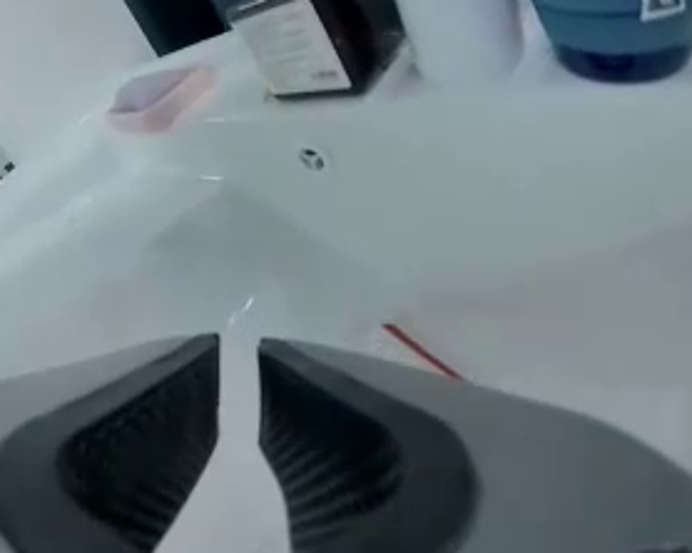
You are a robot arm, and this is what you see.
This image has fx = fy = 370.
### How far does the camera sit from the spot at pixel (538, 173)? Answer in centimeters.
16.4

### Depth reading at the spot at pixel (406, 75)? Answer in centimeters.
17.5

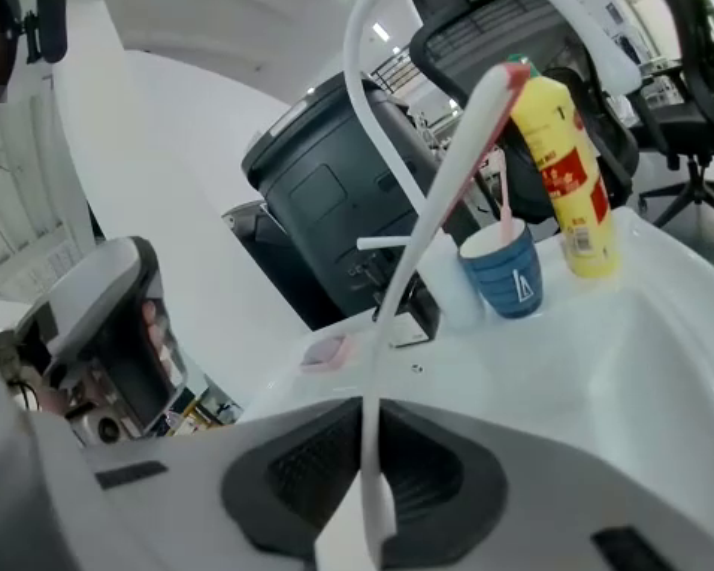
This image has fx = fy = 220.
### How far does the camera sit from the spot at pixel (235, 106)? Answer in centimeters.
187.0

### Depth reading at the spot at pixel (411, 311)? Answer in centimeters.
27.7

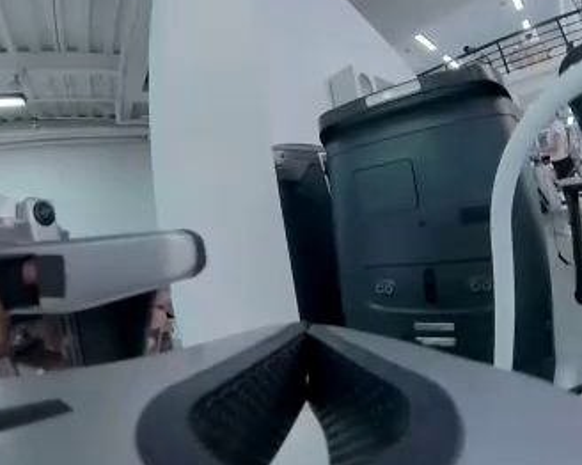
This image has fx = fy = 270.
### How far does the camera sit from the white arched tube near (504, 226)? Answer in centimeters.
15.5

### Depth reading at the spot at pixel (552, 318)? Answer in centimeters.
46.4

